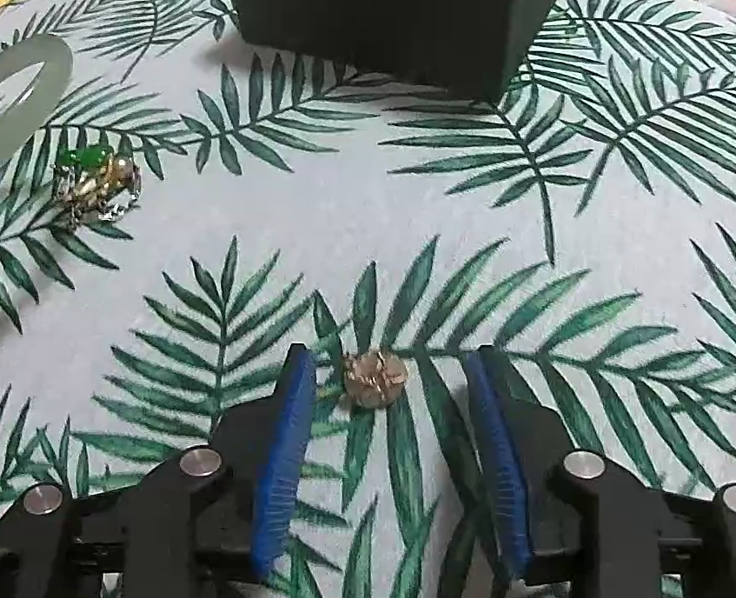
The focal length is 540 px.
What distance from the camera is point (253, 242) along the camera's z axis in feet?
0.54

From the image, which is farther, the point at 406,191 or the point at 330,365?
the point at 406,191

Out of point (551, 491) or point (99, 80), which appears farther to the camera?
point (99, 80)

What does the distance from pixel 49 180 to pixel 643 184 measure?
0.23m

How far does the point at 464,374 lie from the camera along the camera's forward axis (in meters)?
0.14

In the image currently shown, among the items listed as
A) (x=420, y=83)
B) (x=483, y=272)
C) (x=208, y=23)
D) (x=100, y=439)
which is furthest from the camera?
(x=208, y=23)

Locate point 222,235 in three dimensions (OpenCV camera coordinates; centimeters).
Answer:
(-4.6, -2.0, 16.5)

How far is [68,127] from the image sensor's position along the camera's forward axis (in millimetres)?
204

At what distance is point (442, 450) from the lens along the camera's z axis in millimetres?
126

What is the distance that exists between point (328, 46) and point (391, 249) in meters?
0.10

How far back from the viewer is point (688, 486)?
113mm

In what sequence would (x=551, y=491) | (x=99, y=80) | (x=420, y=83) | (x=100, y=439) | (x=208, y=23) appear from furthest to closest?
(x=208, y=23)
(x=99, y=80)
(x=420, y=83)
(x=100, y=439)
(x=551, y=491)

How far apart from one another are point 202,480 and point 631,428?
4.07 inches

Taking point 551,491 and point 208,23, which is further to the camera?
point 208,23

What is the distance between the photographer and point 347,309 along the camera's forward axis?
148 millimetres

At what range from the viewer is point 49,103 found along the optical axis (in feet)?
0.40

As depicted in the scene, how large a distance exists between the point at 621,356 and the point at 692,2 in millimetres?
244

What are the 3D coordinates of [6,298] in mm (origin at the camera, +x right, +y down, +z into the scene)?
(-125, 4, 156)

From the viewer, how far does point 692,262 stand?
0.15 metres

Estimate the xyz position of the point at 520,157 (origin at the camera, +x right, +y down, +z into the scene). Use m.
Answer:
(0.053, -0.048, 0.176)

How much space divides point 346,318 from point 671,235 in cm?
10.8

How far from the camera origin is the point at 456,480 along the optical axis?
4.78 inches

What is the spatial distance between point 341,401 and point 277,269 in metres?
0.05
